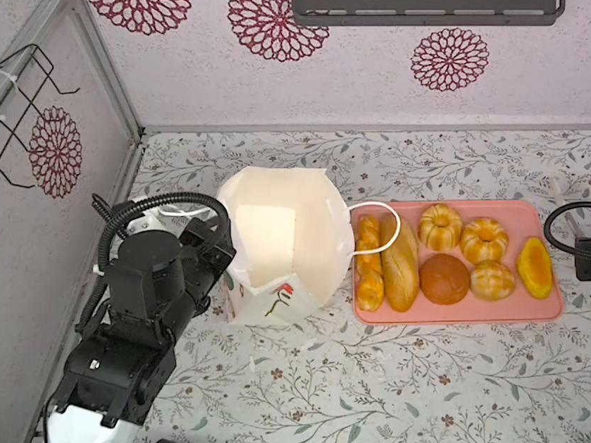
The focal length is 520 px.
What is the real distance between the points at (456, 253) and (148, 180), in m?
0.682
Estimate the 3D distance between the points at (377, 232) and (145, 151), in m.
0.589
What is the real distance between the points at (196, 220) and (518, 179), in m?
0.760
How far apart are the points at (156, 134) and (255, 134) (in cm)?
23.9
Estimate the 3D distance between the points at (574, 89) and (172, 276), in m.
1.022
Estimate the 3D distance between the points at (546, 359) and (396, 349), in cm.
25.6
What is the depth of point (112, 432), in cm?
44.9
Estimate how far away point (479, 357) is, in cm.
89.6
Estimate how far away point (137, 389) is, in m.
0.476
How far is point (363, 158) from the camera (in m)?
1.187
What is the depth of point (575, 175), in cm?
115.1
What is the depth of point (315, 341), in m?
0.914
